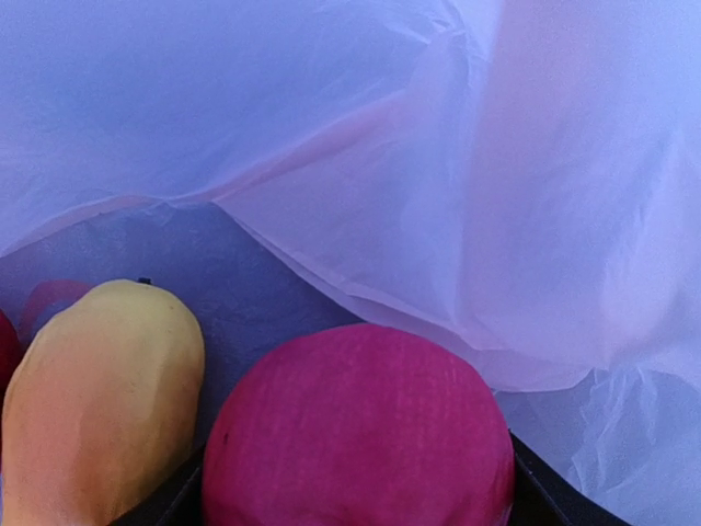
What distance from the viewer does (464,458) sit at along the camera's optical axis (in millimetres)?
64

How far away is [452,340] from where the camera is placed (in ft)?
0.450

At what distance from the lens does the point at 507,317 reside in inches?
5.66

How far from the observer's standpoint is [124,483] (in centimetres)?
6.7

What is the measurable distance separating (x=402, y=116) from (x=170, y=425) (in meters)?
0.158

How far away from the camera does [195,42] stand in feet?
0.543

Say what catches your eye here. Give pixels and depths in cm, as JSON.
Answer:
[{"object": "round red fruit", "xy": [356, 433], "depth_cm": 6.3}, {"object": "yellow-orange fruit", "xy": [99, 395], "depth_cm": 7.4}]

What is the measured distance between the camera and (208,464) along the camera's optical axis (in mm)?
67

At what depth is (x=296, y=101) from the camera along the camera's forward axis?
161mm

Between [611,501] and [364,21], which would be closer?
[611,501]

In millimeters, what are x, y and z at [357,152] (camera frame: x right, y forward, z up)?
(1, 157, 47)

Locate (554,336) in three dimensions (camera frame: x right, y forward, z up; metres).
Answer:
(0.086, 0.142, -0.033)

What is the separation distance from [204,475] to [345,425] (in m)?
0.036

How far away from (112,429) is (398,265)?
0.366ft

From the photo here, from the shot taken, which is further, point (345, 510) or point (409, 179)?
point (409, 179)

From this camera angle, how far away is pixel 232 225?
0.137 meters

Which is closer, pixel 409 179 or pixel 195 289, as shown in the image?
pixel 195 289
